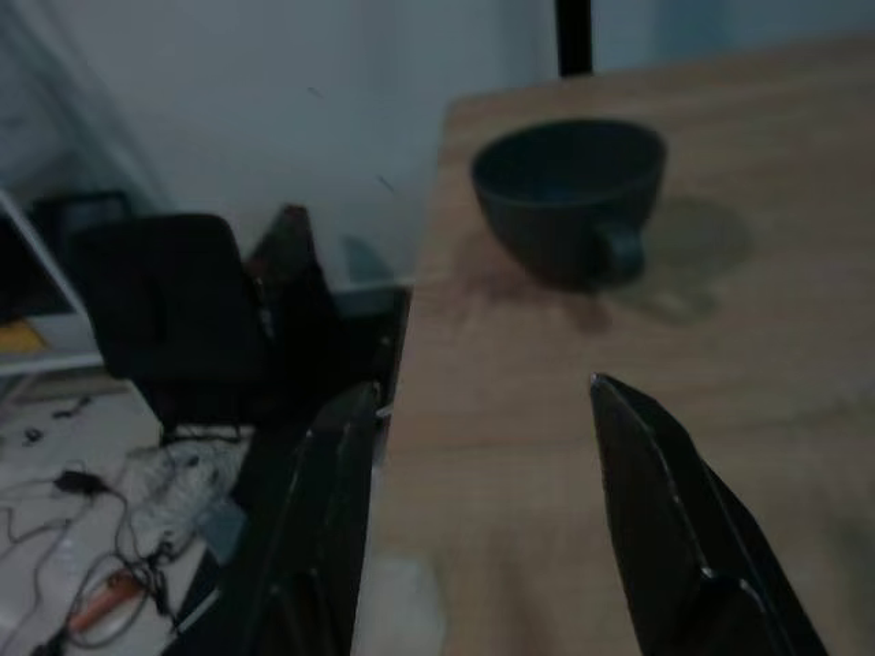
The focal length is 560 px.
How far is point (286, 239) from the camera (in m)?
1.097
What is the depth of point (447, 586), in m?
0.175
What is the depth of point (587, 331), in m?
0.261
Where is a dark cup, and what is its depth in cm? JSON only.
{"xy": [554, 219], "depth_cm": 25.2}
